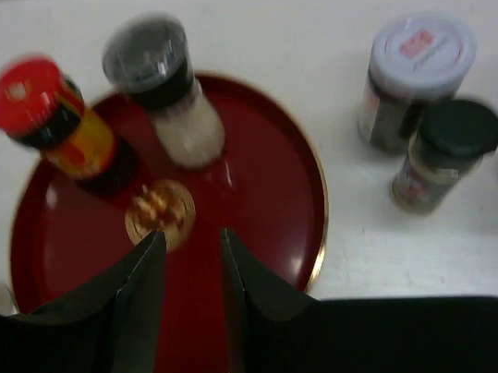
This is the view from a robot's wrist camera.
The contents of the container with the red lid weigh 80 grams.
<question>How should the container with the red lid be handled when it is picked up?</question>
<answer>It should be grasped firmly around its sides and kept upright while it is lifted.</answer>
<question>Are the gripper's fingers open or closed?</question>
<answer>They are open.</answer>
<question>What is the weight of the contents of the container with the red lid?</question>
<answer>80 grams</answer>
<question>How far ahead, along the approach direction, is the dark-capped jar at column 451, row 150 from the gripper fingers? Use centimeters. Digits only.</question>
<answer>6.3</answer>
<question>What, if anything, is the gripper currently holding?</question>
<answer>The gripper is not holding anything.</answer>
<question>Is 40 cm more than the distance from the fingertips to the white-capped jar at column 419, row 58?</question>
<answer>Yes.</answer>
